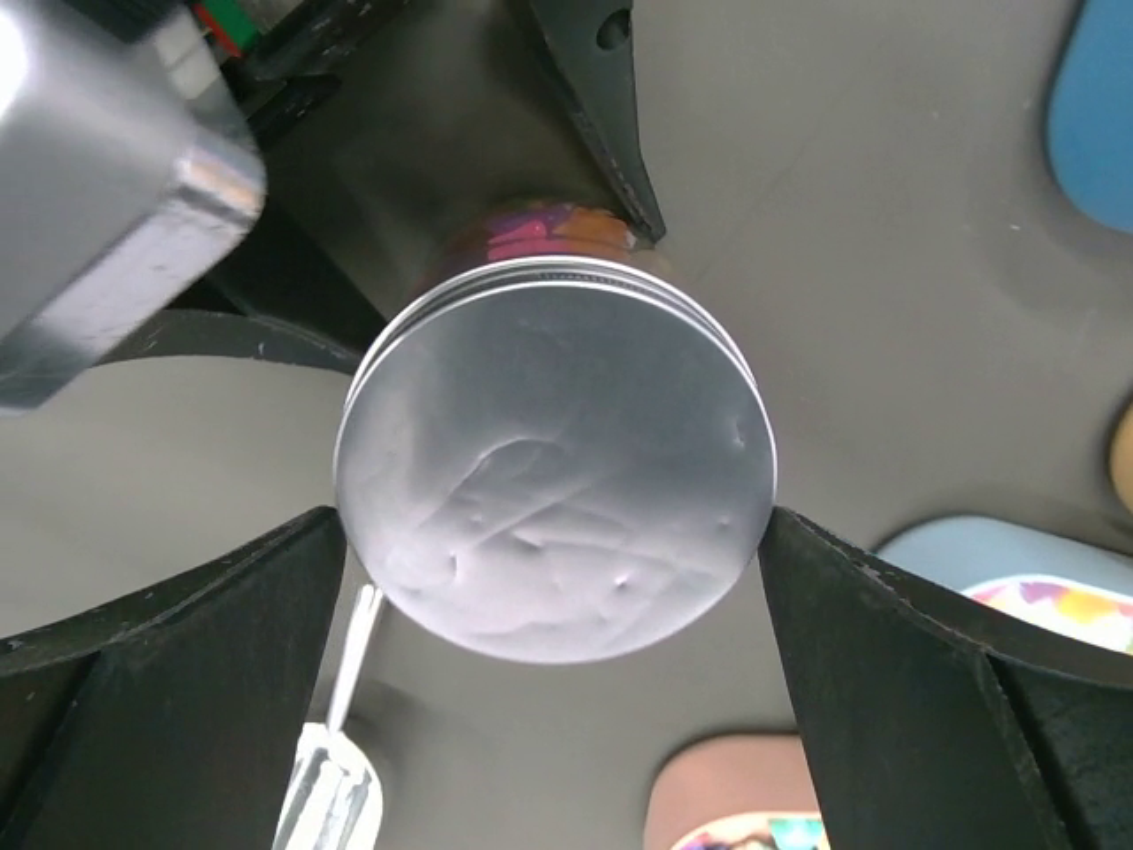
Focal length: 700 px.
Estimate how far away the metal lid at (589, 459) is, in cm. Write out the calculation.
Real size ≈ 8.1 cm
Edge pixels: (337, 459), (774, 459)
Apparent size = 774 - 337 = 437 px
Distance from the camera = focal length · real size / apparent size = 700 · 8.1 / 437 = 13.0 cm
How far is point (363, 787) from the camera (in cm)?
27.1
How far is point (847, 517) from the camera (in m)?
0.255
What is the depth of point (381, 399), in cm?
12.1
